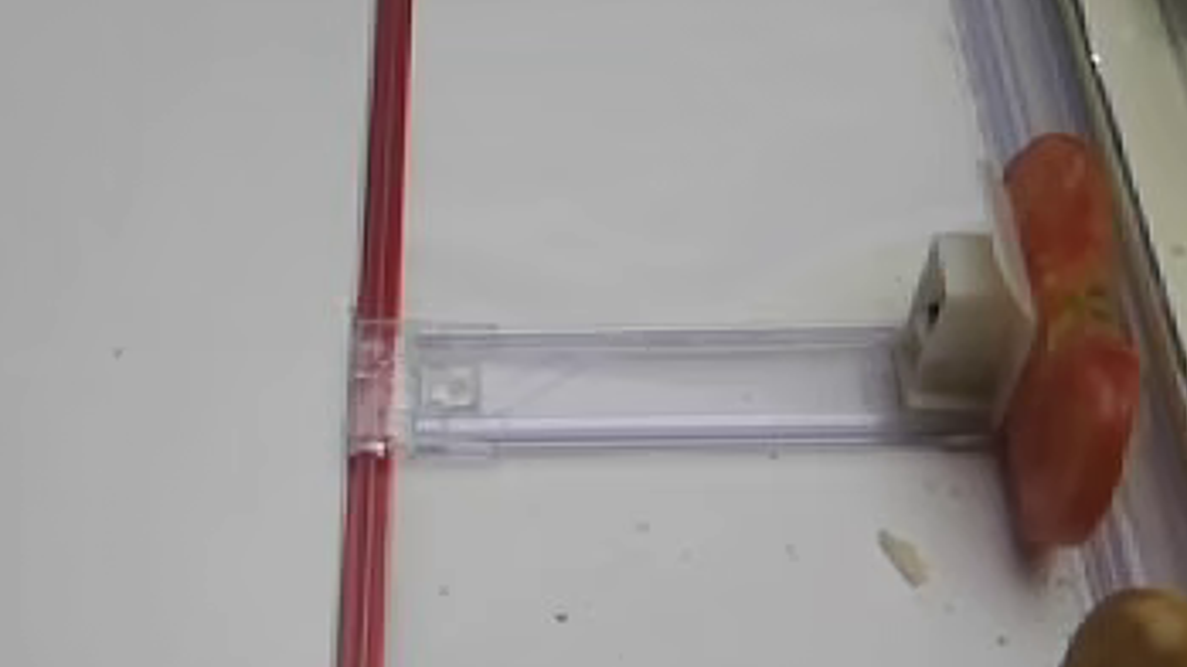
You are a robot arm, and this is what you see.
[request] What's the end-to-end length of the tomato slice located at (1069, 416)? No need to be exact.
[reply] About 5 centimeters
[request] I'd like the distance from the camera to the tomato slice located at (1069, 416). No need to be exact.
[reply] About 34 centimeters
